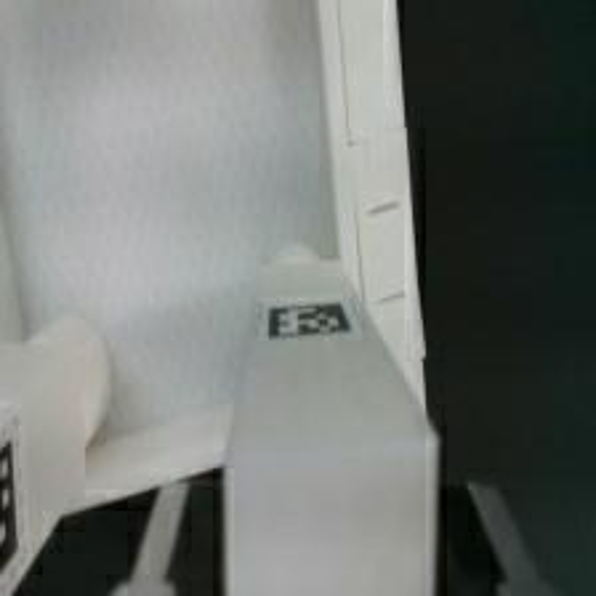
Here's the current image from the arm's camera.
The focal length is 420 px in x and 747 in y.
In camera coordinates, point (190,413) has a depth of 19.4 cm.
Between point (272,160) and point (421,461), the one that comes first in depth is point (421,461).
Seen from the camera, point (86,246) lies at a depth of 18.5 cm.
Point (67,102) and point (421,461) are 17.2 cm apart.
